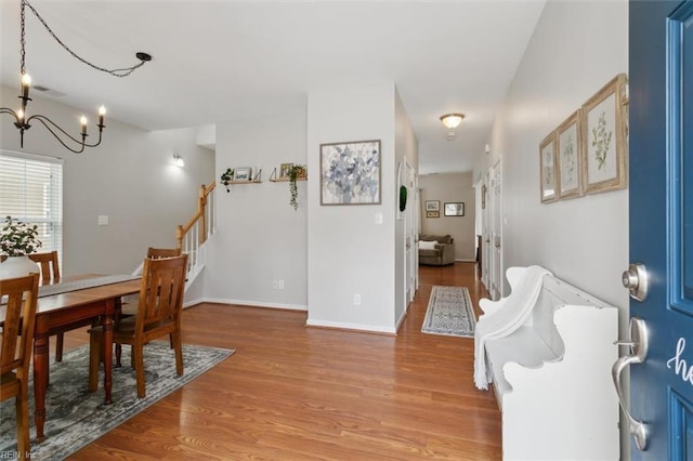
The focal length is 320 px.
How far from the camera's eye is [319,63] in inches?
115

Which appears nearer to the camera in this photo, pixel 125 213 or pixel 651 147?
pixel 651 147

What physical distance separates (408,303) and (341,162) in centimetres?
221

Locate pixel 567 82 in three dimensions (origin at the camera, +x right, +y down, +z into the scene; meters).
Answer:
(1.24, -0.83, 1.80)

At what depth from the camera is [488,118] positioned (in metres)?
4.54

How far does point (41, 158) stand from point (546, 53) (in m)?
5.06

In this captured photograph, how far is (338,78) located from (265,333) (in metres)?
2.73

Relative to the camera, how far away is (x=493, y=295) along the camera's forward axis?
15.0ft

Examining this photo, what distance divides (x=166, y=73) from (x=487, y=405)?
3910 mm

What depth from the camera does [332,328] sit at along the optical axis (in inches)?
139

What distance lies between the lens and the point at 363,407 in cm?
201

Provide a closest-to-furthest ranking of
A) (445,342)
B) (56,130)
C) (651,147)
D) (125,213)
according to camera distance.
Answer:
(651,147) → (445,342) → (56,130) → (125,213)

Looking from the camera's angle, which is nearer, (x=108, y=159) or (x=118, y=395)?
(x=118, y=395)

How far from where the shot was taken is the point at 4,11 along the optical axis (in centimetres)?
222

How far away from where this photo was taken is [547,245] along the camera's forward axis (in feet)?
7.02

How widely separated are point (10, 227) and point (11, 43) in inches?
68.0

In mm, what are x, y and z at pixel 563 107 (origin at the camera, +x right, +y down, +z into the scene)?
(1264, -716, 1864)

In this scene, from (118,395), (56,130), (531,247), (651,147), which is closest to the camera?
(651,147)

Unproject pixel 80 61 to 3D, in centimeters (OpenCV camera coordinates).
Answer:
(-241, -153, 290)

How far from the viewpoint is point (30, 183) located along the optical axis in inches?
143

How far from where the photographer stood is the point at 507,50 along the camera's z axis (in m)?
2.71

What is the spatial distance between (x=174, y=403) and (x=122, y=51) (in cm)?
284

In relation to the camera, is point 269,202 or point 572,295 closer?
point 572,295
